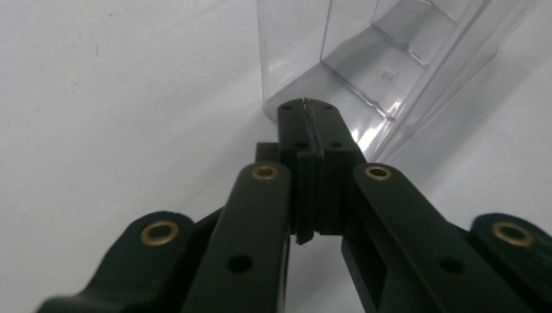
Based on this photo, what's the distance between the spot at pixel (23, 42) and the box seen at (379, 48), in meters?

0.188 m

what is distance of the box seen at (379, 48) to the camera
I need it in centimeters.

16.6 cm

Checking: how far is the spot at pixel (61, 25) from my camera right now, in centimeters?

17.2 cm

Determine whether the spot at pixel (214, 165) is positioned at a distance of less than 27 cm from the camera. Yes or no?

Yes

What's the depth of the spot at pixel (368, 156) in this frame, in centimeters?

13.6 cm

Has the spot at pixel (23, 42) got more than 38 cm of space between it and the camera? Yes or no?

No

